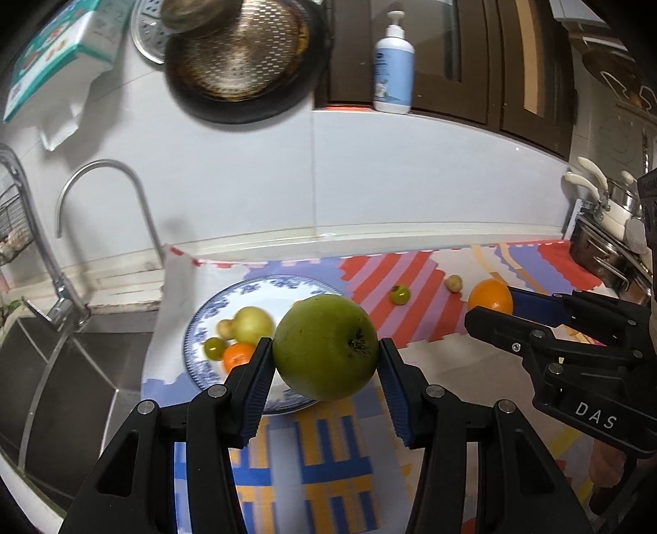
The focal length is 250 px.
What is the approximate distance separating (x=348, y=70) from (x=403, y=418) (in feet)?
1.493

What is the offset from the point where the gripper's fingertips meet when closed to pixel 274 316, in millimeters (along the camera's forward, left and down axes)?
(193, 66, 13)

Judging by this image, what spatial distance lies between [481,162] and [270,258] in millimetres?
421

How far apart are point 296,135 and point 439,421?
0.357 meters

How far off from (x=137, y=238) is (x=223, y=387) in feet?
1.393

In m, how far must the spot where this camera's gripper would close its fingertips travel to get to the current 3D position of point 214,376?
0.176

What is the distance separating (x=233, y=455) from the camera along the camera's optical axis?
178 mm

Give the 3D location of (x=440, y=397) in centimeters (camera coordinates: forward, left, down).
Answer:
(7.2, -3.8, 3.9)

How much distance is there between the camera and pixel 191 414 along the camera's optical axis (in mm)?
61

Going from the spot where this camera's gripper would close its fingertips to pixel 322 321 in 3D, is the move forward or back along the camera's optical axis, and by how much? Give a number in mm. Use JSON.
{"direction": "back", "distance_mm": 31}

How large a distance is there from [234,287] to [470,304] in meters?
0.314

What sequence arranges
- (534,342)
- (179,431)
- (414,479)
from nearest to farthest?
(179,431)
(534,342)
(414,479)

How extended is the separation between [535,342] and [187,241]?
0.453m

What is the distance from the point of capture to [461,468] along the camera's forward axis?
0.138 ft

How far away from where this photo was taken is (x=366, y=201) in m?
0.390

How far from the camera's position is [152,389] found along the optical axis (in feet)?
0.792

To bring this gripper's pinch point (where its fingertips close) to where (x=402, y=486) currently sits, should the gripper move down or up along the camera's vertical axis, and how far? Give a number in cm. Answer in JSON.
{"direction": "down", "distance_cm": 14.3}

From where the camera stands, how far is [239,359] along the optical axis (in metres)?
0.232

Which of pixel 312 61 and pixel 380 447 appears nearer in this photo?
pixel 380 447

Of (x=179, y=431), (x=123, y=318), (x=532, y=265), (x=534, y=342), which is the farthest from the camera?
(x=532, y=265)

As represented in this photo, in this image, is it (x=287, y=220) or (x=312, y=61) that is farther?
(x=287, y=220)

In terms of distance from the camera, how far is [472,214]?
429 millimetres

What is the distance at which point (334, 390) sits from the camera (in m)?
0.098

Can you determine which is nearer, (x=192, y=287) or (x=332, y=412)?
(x=332, y=412)

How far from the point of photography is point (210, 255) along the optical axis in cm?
38.6

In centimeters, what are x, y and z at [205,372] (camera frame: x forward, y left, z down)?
(24.1, 13.1, 10.2)

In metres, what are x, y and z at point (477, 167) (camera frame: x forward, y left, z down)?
(0.369, -0.278, -0.204)
